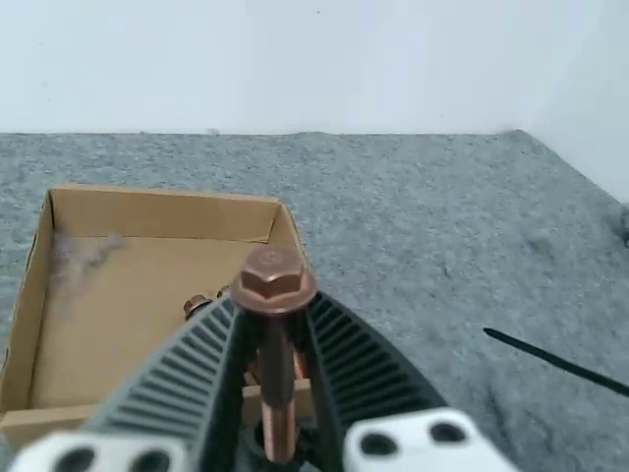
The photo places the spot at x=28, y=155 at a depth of 390 millimeters.
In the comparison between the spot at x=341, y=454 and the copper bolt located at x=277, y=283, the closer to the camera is the spot at x=341, y=454.
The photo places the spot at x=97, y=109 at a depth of 426 millimeters.
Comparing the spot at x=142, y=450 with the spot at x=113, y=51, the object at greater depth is the spot at x=113, y=51.
